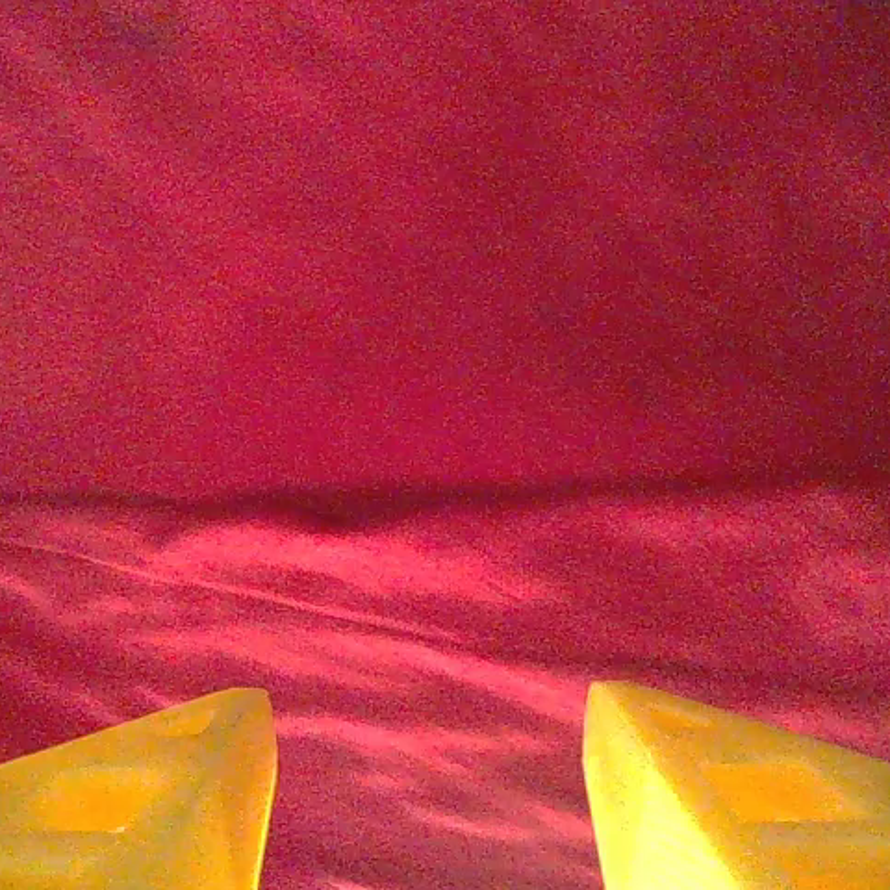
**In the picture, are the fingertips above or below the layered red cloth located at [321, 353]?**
below

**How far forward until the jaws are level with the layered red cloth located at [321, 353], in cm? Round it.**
about 9 cm

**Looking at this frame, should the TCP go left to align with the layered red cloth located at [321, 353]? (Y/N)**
Y

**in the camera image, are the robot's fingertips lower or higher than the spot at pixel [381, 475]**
lower

